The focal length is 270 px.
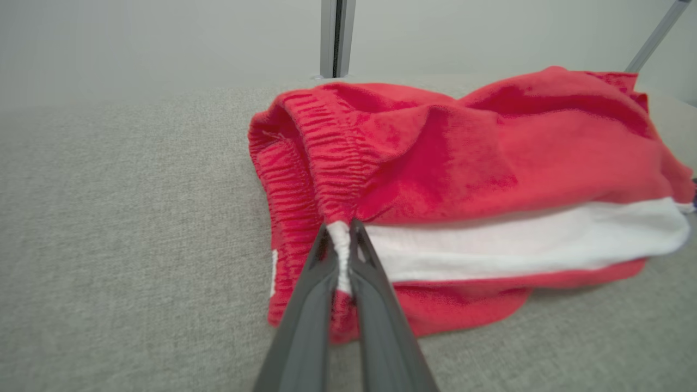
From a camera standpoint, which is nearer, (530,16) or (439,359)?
(439,359)

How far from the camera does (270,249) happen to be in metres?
0.122

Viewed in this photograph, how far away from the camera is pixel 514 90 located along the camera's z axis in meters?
0.149

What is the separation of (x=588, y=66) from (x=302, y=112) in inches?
43.25

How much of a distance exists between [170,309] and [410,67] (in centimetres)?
69.8

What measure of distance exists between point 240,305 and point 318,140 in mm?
72

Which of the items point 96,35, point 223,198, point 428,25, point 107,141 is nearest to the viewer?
point 223,198

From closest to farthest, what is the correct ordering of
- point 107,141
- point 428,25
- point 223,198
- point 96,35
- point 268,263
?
point 268,263 → point 223,198 → point 107,141 → point 96,35 → point 428,25

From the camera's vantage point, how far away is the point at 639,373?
10.1 centimetres

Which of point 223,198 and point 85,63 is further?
point 85,63

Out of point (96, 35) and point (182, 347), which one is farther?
point (96, 35)

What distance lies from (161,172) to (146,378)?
110mm

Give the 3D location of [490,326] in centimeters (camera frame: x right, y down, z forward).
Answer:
(6.0, 5.0, 11.1)

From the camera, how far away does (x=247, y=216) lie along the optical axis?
13.4 cm

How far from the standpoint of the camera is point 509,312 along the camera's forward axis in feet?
0.377

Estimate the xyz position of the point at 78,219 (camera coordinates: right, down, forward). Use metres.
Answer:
(-0.133, 0.006, 0.126)

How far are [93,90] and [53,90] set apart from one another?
6.5cm

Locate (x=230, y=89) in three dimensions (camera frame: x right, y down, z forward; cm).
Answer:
(-11.5, -11.7, 25.8)

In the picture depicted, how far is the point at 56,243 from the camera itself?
11.6 cm

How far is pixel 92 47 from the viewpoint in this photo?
0.435 m

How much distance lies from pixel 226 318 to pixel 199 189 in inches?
3.06

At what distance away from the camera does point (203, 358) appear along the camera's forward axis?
3.59 inches

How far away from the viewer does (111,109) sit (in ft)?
0.690
